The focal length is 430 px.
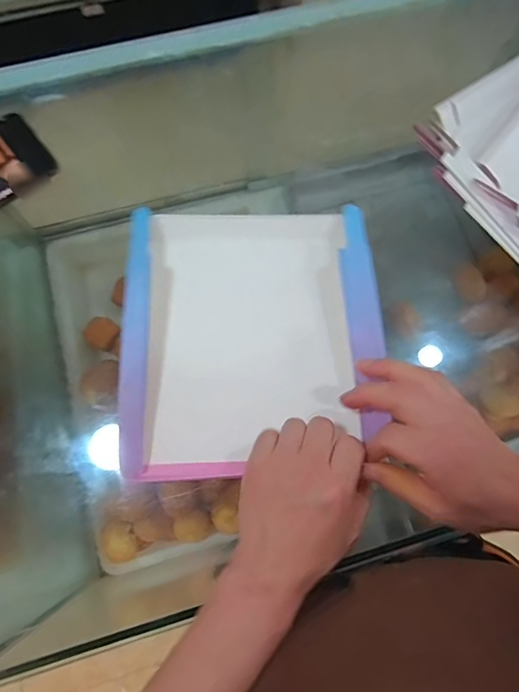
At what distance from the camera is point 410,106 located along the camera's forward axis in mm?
1167

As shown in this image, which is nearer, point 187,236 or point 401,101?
point 187,236

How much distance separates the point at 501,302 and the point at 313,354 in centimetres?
52.3

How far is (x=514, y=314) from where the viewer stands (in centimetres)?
76.1

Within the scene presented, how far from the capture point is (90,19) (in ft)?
4.814

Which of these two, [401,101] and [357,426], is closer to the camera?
[357,426]

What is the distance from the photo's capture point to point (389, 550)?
403 mm

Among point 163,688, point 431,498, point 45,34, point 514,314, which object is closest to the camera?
point 163,688

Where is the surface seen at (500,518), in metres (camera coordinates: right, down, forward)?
(0.171, 0.123, 0.308)

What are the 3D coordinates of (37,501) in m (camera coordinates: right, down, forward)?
(-0.366, 0.256, 0.713)

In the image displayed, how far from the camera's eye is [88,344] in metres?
0.769

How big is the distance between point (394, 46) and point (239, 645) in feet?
4.300

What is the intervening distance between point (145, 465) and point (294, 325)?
0.647ft

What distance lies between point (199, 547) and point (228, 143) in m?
1.382

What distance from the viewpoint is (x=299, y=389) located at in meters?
0.419

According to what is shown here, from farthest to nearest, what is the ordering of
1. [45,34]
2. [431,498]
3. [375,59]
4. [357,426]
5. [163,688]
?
[45,34]
[375,59]
[357,426]
[431,498]
[163,688]

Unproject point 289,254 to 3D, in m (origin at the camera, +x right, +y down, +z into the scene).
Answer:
(0.032, -0.098, 0.463)

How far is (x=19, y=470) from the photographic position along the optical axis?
704 mm

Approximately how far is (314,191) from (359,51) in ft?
1.977

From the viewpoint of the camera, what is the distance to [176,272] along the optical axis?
17.86 inches

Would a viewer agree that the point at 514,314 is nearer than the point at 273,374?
No

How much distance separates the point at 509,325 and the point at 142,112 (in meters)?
1.459

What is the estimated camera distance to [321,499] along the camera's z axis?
307 mm
